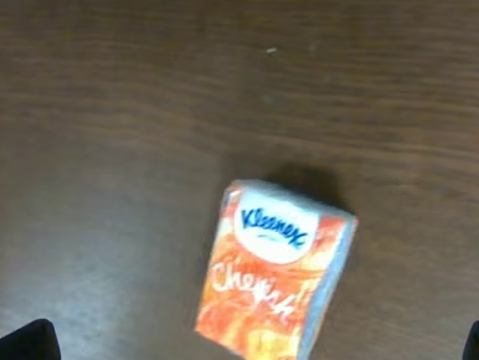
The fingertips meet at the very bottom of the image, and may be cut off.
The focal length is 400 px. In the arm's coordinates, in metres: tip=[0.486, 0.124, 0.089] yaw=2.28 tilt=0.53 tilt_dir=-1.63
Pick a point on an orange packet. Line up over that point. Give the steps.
Orange packet: pixel (282, 235)
Going straight down, the gripper lands at: (325, 274)
Error right in the picture: about -0.017 m
Error up in the picture: about 0.014 m
Picture right, in the arm's axes = (cos(yaw), sin(yaw)) = (cos(2.28), sin(2.28)) = (-0.651, 0.759)
Picture up, in the arm's axes = (-sin(yaw), cos(yaw)) = (-0.759, -0.651)
Move = error right * picture right + error up * picture up = -0.017 * (-0.651, 0.759) + 0.014 * (-0.759, -0.651) = (0.000, -0.022) m
New position = tip + move = (0.486, 0.124) + (0.000, -0.022) = (0.486, 0.102) m
Length of the move = sqrt(0.000^2 + (-0.022)^2) = 0.022 m
Already lined up (within 0.02 m)? 0.022 >= 0.02, so no
